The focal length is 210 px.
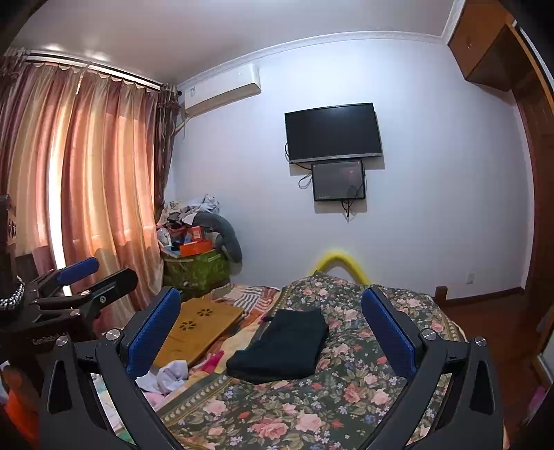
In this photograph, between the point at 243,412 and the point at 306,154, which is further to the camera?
the point at 306,154

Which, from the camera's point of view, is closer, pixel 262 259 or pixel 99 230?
pixel 99 230

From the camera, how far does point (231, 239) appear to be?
5.997 ft

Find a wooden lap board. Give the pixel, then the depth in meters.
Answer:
(201, 329), 0.791 meters

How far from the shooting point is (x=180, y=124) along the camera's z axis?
2.004m

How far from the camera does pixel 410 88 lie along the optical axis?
1166 mm

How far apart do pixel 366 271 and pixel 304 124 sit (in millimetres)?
1263

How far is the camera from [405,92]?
1.196 m

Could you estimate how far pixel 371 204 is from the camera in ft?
4.871

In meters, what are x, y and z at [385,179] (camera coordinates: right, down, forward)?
(0.860, -0.384, 1.411)

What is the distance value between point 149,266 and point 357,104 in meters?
2.132

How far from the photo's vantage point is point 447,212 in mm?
1247

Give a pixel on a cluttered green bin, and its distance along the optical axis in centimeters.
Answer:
[197,267], 159.0 centimeters

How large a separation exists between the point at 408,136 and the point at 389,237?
31.84 inches

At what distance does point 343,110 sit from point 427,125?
0.706 metres

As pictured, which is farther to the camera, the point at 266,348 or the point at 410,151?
the point at 410,151

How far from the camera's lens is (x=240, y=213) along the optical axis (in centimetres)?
189.8

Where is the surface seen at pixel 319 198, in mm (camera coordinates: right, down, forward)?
(361, -238, 1554)

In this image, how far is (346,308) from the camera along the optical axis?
2.499 ft
